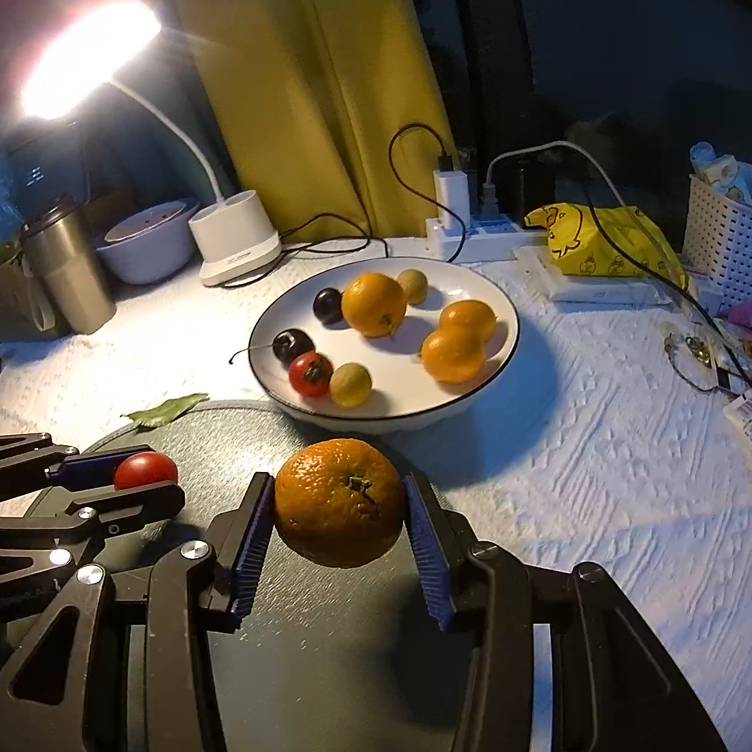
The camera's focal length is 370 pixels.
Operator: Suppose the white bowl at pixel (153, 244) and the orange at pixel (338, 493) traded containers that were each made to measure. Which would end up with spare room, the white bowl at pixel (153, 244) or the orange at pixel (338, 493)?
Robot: the orange
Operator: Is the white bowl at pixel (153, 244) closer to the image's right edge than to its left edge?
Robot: no
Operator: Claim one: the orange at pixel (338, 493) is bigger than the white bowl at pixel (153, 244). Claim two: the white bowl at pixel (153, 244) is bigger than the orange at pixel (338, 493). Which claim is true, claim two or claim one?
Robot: claim two
